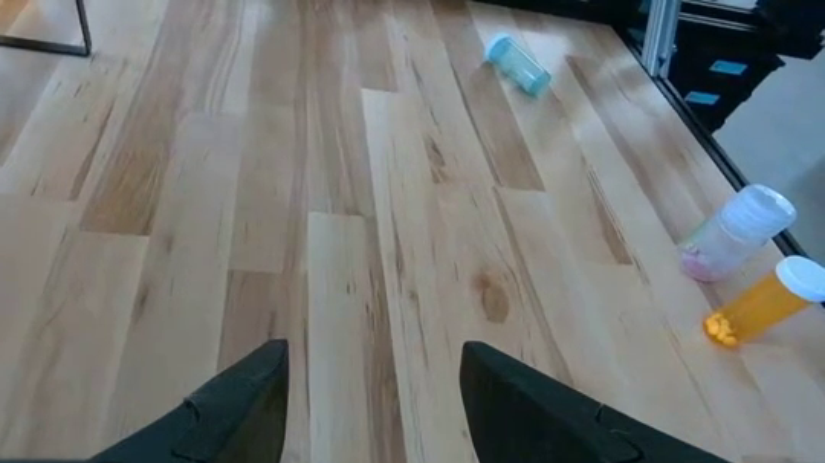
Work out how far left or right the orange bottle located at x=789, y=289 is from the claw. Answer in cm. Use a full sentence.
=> I need to move sideways to line up with the orange bottle located at x=789, y=289, and the move is 22.9 centimetres to the right.
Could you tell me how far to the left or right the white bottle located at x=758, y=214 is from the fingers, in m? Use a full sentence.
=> The arm's lateral step to align the jaws with the white bottle located at x=758, y=214 is 0.239 metres to the right.
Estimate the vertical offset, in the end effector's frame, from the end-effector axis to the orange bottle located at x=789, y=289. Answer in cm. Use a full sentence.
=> For the arm to point straight at the orange bottle located at x=789, y=289, its up/down shift in the tool frame is 3.9 centimetres down.
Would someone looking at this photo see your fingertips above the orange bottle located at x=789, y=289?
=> No.
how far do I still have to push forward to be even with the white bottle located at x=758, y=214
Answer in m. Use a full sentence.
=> Moving straight along its axis, the tool tip reaches the level of the white bottle located at x=758, y=214 after 0.192 metres.
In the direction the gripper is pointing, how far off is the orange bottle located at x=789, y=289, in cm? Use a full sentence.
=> Moving straight along its axis, the tool tip reaches the level of the orange bottle located at x=789, y=289 after 14.8 centimetres.
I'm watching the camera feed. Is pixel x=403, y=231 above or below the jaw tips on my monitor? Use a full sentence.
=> Pixel x=403, y=231 appears above the jaw tips in the photo.
